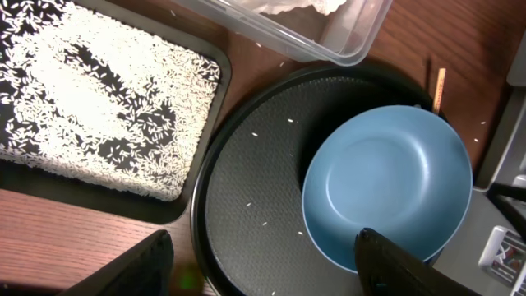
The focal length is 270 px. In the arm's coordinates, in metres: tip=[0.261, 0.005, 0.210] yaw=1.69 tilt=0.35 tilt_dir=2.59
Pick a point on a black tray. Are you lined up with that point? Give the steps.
Black tray: pixel (25, 180)
Where the gripper would land: (223, 144)
Gap right in the picture ≈ -0.192 m
Gap up in the picture ≈ -0.029 m
Picture right, in the arm's axes = (cos(yaw), sin(yaw)) = (cos(1.69), sin(1.69)) = (-0.119, 0.993)
Picture up, in the arm's axes = (-sin(yaw), cos(yaw)) = (-0.993, -0.119)
Move = gap right × picture right + gap up × picture up = -0.192 × (-0.119, 0.993) + (-0.029) × (-0.993, -0.119) = (0.052, -0.187) m
Target = tip + move = (0.261, 0.005) + (0.052, -0.187) = (0.313, -0.182) m
Length of the move = √(0.052² + (-0.187)²) = 0.194 m
Lined up (within 0.02 m)? 0.194 ≥ 0.02, so no
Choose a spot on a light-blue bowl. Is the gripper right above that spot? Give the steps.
Light-blue bowl: pixel (388, 183)
Where the gripper would land: (223, 144)
Gap right in the picture ≈ 0.215 m
Gap up in the picture ≈ -0.058 m
Picture right, in the arm's axes = (cos(yaw), sin(yaw)) = (cos(1.69), sin(1.69)) = (-0.119, 0.993)
Picture up, in the arm's axes = (-sin(yaw), cos(yaw)) = (-0.993, -0.119)
Move = gap right × picture right + gap up × picture up = 0.215 × (-0.119, 0.993) + (-0.058) × (-0.993, -0.119) = (0.032, 0.220) m
Target = tip + move = (0.261, 0.005) + (0.032, 0.220) = (0.293, 0.225) m
Length of the move = √(0.032² + 0.220²) = 0.222 m
Lined up (within 0.02 m)? 0.222 ≥ 0.02, so no
